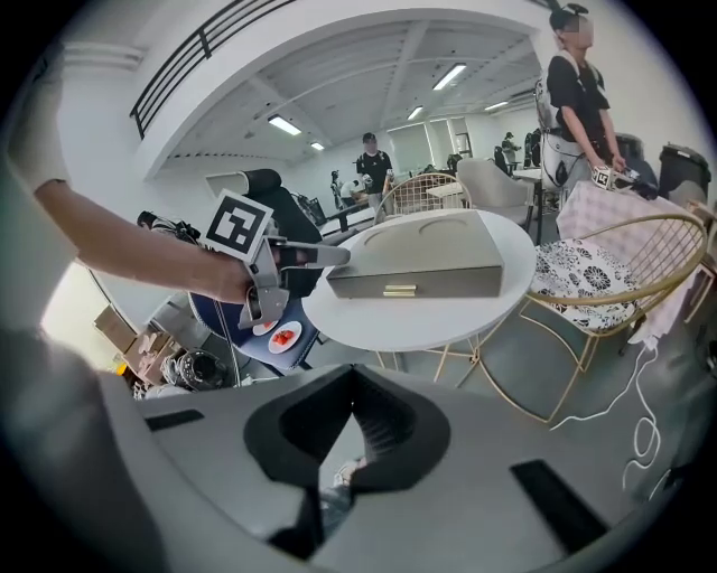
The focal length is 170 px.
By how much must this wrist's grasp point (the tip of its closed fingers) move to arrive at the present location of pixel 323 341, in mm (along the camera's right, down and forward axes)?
(-222, 362, 1019)

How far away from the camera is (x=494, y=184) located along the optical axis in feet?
2.13

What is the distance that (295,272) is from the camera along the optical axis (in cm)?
22.3

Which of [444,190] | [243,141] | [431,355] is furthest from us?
[243,141]

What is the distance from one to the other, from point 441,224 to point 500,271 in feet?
0.50

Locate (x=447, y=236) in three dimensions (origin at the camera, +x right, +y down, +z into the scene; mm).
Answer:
(136, -68, 230)

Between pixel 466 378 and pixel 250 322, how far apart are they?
83.4cm

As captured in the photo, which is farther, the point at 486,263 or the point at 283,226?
the point at 283,226

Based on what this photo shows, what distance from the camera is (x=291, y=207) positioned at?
1040 mm

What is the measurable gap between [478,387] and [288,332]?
0.82m

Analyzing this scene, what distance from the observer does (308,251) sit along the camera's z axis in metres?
0.21

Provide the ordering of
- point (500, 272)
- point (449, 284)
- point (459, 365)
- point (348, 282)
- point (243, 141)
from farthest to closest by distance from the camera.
point (243, 141) → point (459, 365) → point (348, 282) → point (449, 284) → point (500, 272)

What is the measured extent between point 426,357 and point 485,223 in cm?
68.2

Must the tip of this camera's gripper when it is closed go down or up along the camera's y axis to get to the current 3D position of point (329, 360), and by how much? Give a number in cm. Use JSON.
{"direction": "down", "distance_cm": 43.1}

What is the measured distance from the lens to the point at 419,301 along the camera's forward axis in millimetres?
215

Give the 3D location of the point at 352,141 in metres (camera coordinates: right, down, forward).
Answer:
(-0.116, -4.119, 4.123)

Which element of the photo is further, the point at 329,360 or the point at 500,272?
the point at 329,360

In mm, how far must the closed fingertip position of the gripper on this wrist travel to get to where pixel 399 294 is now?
128

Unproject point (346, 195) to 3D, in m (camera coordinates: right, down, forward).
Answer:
(-0.282, -2.564, 4.669)

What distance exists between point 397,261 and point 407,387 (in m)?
0.18

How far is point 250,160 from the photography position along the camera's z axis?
3456 millimetres

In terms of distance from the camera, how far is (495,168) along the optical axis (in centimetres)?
58.6

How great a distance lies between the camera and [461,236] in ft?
0.70

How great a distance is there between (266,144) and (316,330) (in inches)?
189.90

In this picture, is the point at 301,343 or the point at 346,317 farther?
the point at 301,343

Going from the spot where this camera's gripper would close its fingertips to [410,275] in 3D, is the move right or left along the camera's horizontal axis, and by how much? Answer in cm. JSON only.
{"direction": "right", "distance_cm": 7.3}

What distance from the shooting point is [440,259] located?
19.3cm
